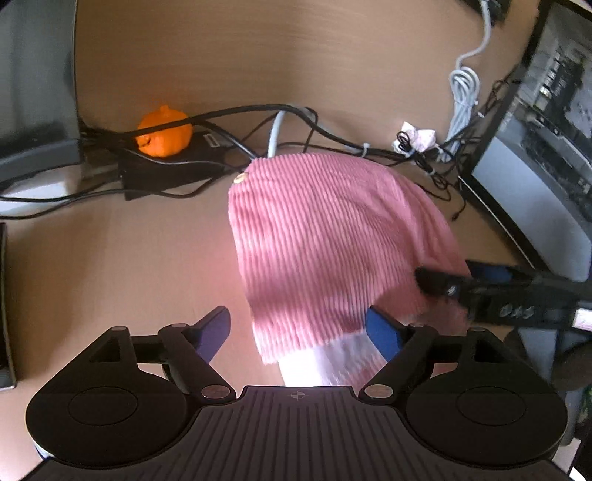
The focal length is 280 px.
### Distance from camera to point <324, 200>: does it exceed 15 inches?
no

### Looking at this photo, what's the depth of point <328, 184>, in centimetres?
19.0

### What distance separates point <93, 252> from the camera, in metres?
0.190

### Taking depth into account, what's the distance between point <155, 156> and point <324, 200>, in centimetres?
17.0

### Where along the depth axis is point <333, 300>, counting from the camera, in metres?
0.143

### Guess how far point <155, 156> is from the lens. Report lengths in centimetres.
23.1

